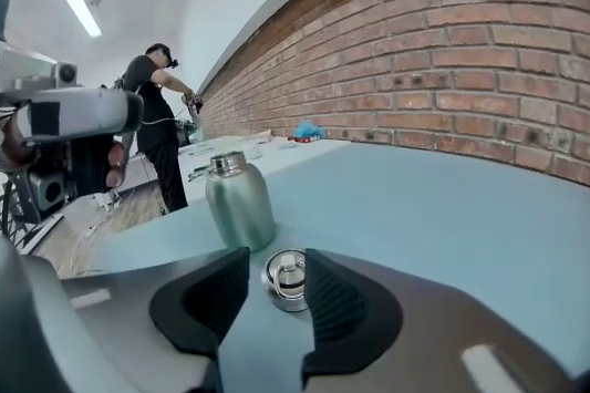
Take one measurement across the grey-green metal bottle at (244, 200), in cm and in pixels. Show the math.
Physical size ≈ 6.7 cm
Edge pixels: (210, 209), (268, 195)
Size in pixels = √((268 − 210)² + (209 − 195)²) = 60 px
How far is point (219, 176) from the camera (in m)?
0.167
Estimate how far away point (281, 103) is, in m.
0.844
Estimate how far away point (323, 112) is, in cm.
64.4
